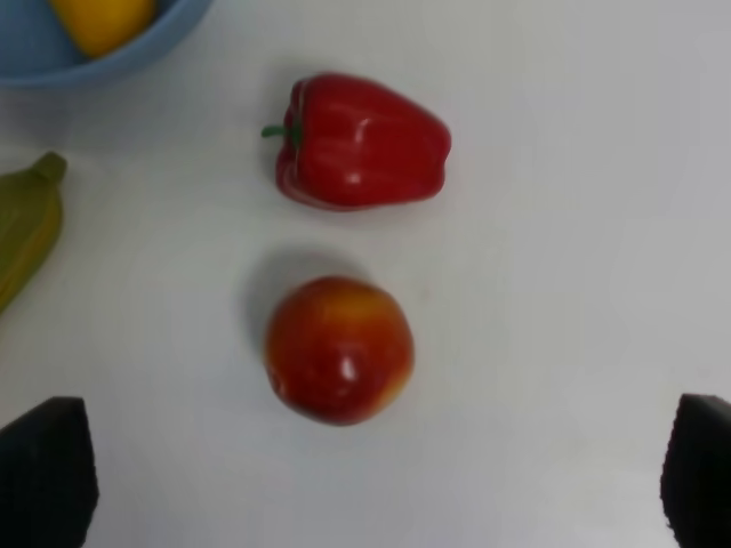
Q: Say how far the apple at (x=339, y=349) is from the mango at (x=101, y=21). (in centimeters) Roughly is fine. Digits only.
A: 20
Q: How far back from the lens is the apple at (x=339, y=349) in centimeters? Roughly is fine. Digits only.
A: 32
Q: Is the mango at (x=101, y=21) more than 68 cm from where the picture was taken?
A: No.
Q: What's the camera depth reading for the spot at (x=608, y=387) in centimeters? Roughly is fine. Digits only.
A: 39
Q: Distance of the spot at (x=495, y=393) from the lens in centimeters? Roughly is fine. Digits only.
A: 39
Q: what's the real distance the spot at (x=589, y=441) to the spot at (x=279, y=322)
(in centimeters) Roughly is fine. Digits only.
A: 19
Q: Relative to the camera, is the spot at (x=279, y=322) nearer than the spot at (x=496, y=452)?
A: Yes.
